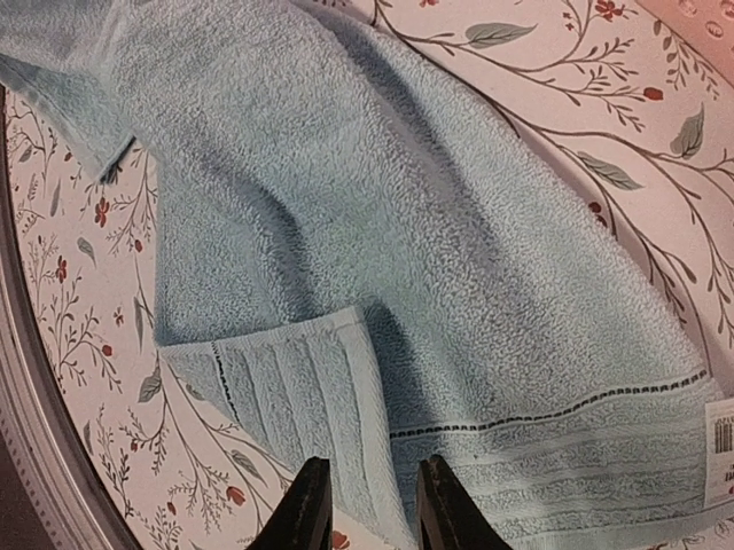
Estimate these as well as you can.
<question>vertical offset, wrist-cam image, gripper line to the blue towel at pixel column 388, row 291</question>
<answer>1.9 cm up</answer>
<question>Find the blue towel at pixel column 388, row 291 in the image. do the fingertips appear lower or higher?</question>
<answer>lower</answer>
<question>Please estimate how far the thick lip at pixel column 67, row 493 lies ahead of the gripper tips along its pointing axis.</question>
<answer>about 6.0 cm</answer>
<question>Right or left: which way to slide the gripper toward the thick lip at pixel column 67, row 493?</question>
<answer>left</answer>
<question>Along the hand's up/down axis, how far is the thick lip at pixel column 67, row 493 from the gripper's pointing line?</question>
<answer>17.1 cm down</answer>
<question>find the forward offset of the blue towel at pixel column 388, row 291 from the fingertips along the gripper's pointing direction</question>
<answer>about 6.7 cm</answer>
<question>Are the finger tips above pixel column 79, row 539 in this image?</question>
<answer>yes</answer>
